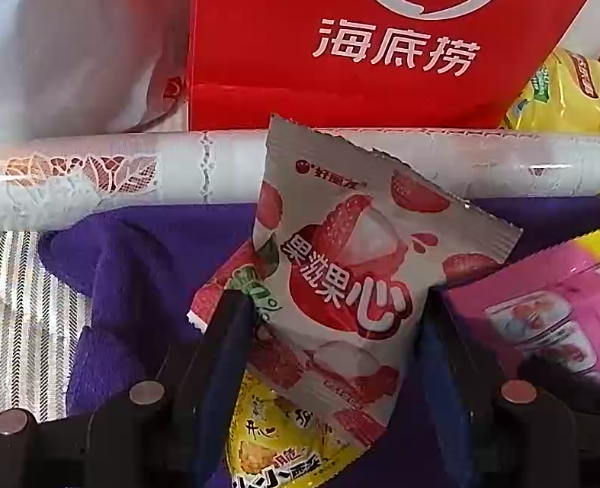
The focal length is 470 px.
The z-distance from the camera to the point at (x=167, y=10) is 24 cm.
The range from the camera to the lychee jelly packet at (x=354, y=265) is 11 cm.
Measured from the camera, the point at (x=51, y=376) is 20 cm away.
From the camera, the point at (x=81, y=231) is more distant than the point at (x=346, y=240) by 10 cm.
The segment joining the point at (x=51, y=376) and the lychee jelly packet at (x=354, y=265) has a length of 18 cm.
